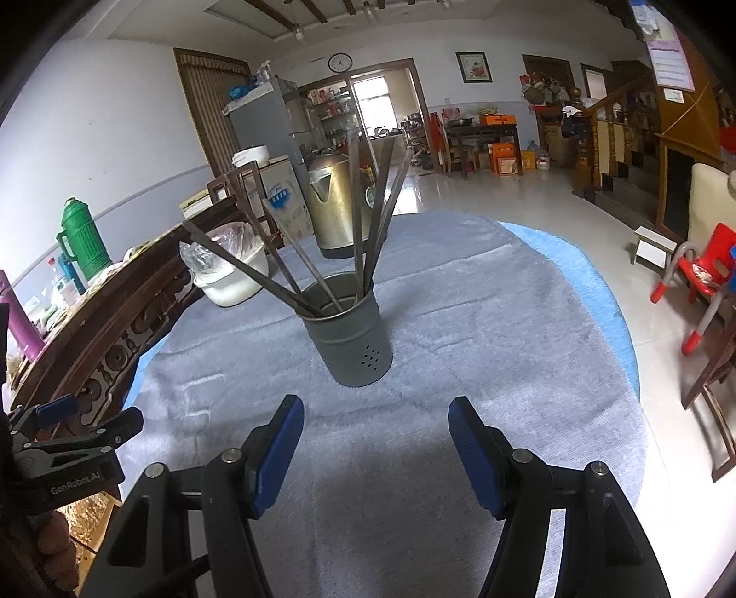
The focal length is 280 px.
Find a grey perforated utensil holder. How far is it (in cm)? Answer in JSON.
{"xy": [351, 341], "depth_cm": 26.5}
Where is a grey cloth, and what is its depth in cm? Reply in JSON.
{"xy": [376, 511], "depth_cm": 19.4}
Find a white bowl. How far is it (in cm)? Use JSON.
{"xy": [236, 287], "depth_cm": 53.3}
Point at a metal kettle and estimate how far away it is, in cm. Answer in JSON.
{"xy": [328, 194], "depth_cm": 51.0}
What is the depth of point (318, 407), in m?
0.295
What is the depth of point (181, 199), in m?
1.669
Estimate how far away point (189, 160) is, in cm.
171.5
